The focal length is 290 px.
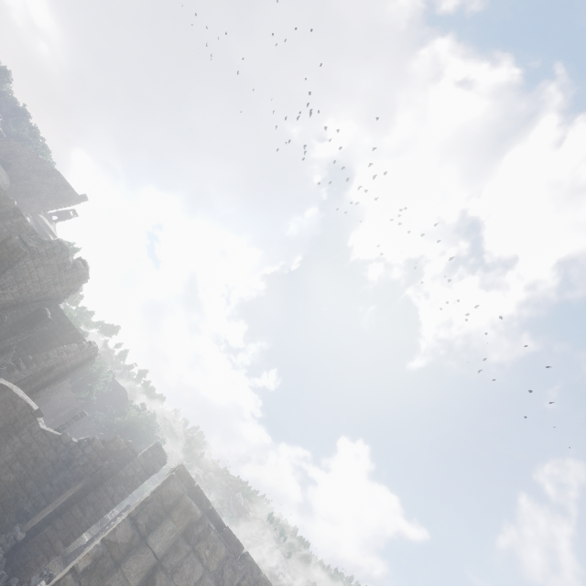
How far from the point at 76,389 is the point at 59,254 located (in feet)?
134

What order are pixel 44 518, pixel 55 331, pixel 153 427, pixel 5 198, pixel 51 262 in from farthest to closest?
pixel 153 427 > pixel 55 331 > pixel 5 198 > pixel 44 518 > pixel 51 262

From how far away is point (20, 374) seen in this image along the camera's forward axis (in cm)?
1909

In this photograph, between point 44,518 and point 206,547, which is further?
point 44,518

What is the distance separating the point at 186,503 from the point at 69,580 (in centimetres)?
251

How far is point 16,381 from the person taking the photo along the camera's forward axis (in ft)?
63.8

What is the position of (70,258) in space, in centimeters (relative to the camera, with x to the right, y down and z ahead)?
(-1036, -159, 1361)

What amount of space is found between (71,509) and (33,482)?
2.27 meters

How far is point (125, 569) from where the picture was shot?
21.4 ft

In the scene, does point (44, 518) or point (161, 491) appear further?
point (44, 518)

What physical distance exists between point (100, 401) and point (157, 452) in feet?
148

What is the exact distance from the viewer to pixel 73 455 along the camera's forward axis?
15.2m

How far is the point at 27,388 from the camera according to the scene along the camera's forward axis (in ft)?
71.5

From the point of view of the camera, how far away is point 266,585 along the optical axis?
7570mm

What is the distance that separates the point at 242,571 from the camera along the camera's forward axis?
7.49 meters

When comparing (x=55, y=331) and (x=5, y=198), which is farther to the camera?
(x=55, y=331)

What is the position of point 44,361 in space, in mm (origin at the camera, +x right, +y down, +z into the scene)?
(-16810, 4613, 19812)

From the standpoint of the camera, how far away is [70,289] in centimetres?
1542

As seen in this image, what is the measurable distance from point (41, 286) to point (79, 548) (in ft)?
71.9

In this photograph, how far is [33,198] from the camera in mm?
49062

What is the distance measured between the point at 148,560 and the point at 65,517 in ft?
37.1

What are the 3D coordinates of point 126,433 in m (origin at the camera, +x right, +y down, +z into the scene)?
(-23.36, 19.76, 41.19)

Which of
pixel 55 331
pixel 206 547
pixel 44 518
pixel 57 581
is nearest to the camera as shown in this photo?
pixel 57 581
